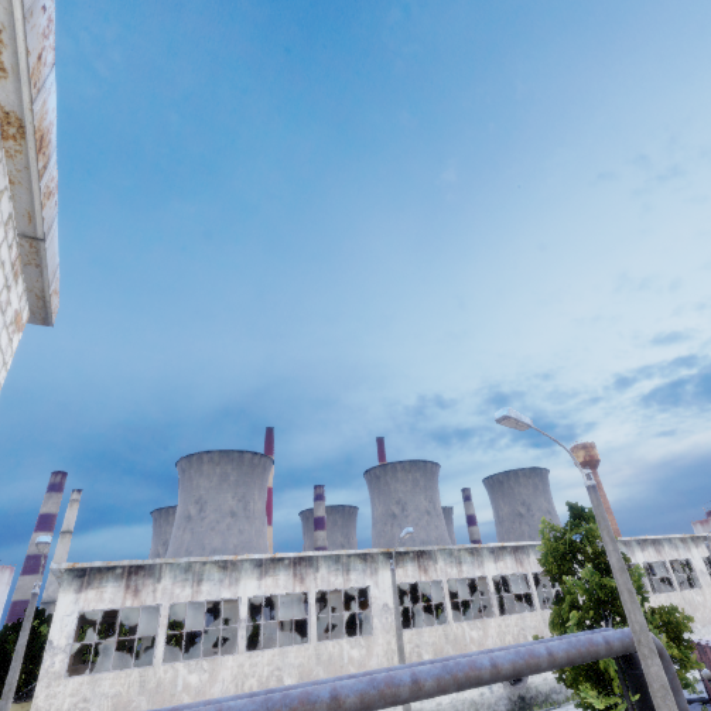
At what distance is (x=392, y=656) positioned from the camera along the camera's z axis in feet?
95.6

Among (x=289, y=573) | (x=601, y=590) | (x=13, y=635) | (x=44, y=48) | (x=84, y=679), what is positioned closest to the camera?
(x=44, y=48)

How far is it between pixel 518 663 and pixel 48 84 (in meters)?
14.2

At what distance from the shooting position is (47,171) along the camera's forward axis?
17.9 ft

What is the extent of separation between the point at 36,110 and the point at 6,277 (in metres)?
2.33

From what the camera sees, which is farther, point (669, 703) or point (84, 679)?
point (84, 679)

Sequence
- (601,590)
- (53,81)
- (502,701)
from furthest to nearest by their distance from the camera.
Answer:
1. (502,701)
2. (601,590)
3. (53,81)

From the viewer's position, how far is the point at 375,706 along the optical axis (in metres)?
9.76

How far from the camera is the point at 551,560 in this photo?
56.5 ft

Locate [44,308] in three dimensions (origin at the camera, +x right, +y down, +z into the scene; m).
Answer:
(-4.84, -0.79, 7.38)

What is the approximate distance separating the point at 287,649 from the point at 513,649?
19.2 metres

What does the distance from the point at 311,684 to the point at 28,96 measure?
37.8 feet

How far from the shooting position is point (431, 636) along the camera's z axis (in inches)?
1208

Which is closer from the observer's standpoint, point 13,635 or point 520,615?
point 520,615

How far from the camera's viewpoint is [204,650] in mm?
40842

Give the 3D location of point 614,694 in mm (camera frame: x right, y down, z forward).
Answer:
(8169, 10488, 14576)

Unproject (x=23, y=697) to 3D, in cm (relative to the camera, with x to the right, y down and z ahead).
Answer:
(-1884, 1936, 2885)

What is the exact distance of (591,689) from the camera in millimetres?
14903

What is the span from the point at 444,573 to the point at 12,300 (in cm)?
3302

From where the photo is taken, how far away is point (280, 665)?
26.5m

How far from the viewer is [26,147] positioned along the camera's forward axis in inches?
192

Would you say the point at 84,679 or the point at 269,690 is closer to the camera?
the point at 269,690

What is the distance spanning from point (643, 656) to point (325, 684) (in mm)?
6460
